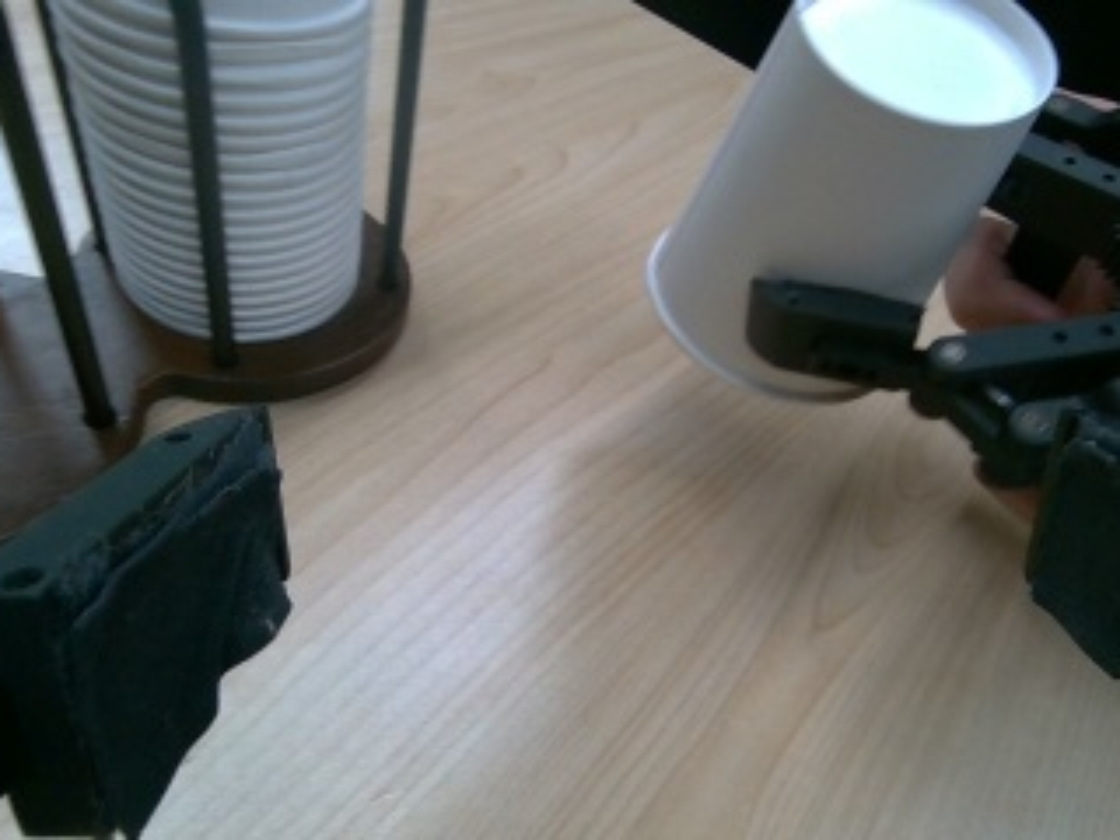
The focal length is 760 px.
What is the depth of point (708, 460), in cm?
26.8
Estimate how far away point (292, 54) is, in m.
0.18
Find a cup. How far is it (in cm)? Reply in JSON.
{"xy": [904, 85], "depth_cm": 16.2}
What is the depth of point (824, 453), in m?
0.28
